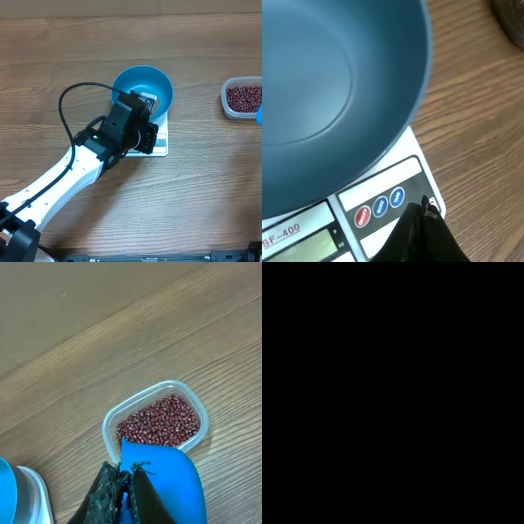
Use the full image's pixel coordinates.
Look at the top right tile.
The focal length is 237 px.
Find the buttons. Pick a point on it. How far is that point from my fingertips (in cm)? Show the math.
Where the fingertips would meet: pixel (421, 215), depth ~ 9.5 cm
Buttons: pixel (380, 206), depth ~ 17.9 cm
Forward = object depth - fingertip depth = 17.9 - 9.5 = 8.4 cm
Right of the fingertips ~ -3.2 cm
Down from the fingertips ~ 2.3 cm
Total distance = sqrt(forward**2 + right**2 + down**2) = sqrt(8.4**2 + (-3.2)**2 + 2.3**2) = 9.3 cm
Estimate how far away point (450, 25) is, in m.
0.260
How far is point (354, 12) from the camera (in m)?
0.162
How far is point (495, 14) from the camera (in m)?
0.284
